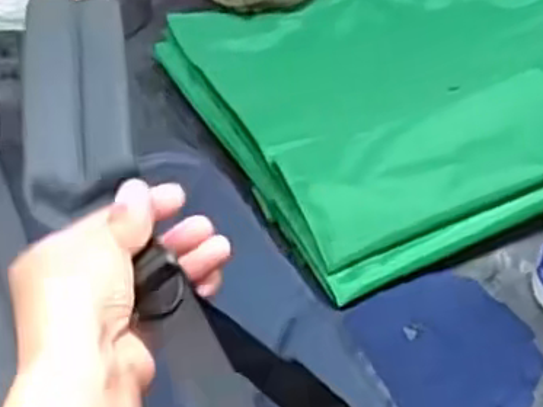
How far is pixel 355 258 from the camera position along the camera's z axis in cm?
63.6

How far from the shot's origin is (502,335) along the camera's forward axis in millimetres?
621

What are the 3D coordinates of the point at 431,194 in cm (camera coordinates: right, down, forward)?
(12.0, -0.6, 65.9)

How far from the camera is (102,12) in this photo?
50.3 cm

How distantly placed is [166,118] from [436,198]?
0.894 feet

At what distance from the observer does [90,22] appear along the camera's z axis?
1.624 feet

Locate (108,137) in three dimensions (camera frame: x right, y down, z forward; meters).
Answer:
(-0.081, -0.032, 0.435)

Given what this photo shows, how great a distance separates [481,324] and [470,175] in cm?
11.6

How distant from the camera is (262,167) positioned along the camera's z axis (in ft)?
2.32

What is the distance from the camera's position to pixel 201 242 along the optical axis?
39.5 centimetres

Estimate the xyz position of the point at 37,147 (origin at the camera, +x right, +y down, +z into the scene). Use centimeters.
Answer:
(-11.5, -2.7, 42.9)

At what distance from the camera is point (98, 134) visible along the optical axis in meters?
0.44

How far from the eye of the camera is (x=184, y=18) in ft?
2.81

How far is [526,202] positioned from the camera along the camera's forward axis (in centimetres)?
62.9
